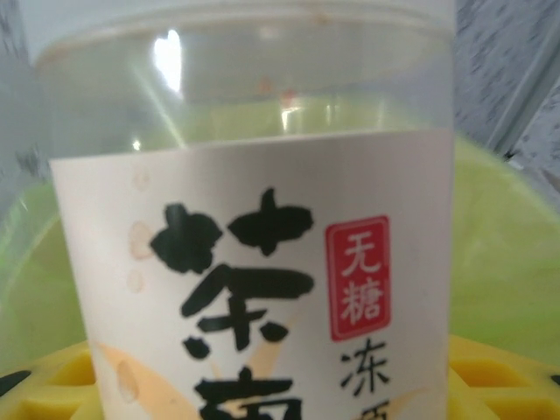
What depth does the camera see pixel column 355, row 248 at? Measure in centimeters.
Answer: Approximately 4.9cm.
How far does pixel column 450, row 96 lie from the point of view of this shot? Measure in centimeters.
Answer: Approximately 41.9cm.
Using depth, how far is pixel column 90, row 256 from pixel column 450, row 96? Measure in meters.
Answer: Approximately 0.459m.
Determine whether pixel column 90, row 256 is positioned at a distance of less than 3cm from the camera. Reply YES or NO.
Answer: NO.
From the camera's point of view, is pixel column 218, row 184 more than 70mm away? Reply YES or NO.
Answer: NO.
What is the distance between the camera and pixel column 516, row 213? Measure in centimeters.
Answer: Approximately 17.1cm.
